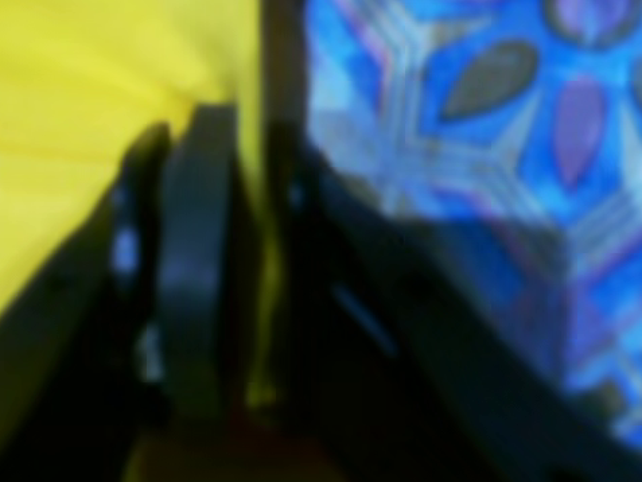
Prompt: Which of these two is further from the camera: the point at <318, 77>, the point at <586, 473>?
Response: The point at <318, 77>

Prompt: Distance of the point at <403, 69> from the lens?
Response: 4.6 in

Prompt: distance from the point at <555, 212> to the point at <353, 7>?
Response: 1.8 in

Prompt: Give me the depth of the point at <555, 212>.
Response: 4.7 in

